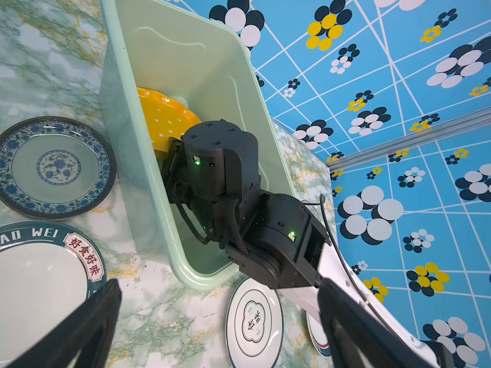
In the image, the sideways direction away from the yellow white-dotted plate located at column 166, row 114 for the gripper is right.
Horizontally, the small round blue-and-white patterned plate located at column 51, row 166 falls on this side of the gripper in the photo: left
